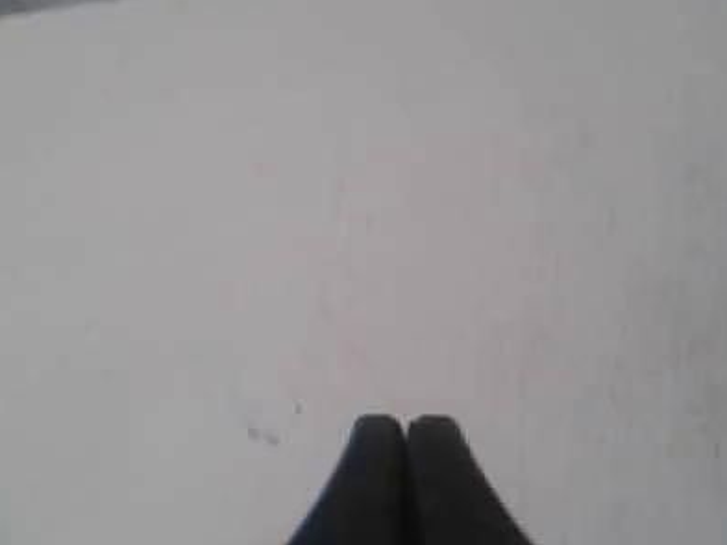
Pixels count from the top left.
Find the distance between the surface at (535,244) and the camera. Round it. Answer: 38cm
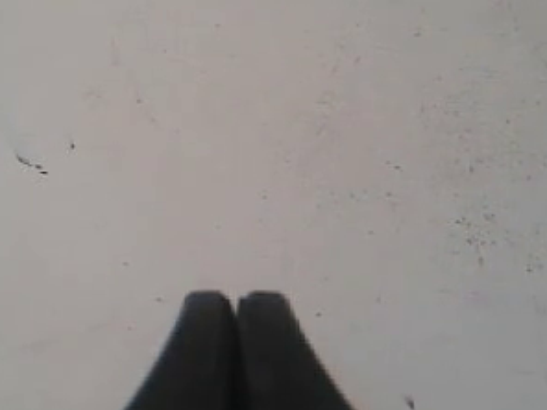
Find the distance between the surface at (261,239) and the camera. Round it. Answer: 29cm
